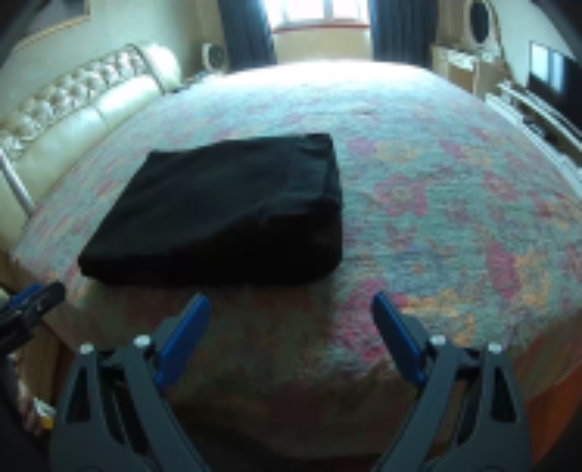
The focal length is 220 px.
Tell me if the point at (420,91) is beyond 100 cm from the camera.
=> no
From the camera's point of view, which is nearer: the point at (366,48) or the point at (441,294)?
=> point at (441,294)
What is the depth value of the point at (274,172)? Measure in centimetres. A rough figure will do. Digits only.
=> 21
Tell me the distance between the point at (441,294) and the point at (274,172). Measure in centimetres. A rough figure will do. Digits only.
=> 19
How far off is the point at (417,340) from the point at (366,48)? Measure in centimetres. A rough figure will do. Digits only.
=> 338
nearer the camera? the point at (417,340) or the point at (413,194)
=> point at (417,340)
